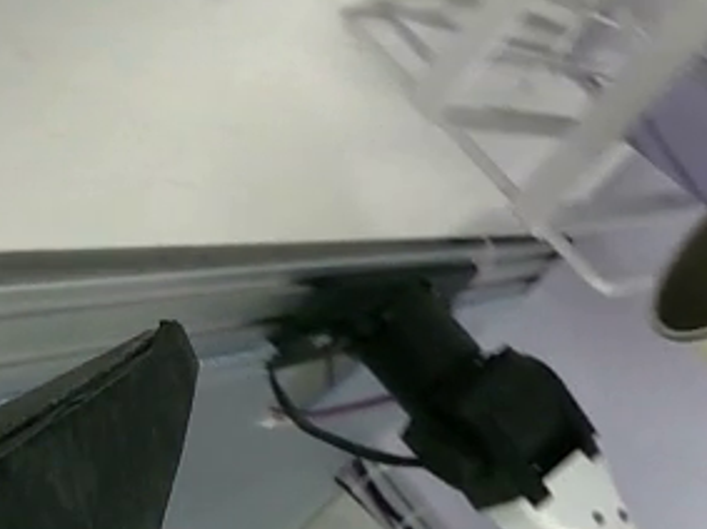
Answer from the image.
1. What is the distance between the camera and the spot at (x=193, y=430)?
23.3 inches from the camera.
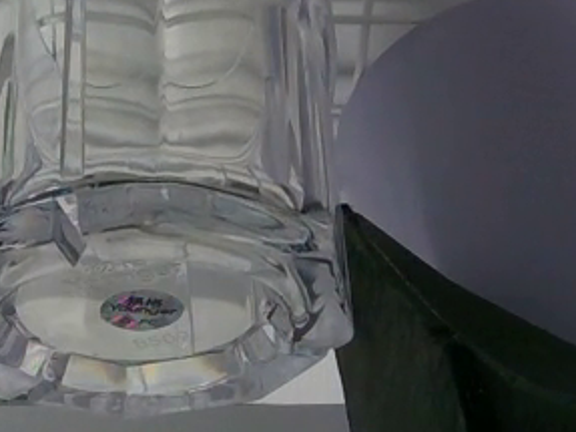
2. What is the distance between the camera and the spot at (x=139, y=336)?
5.0 inches from the camera.
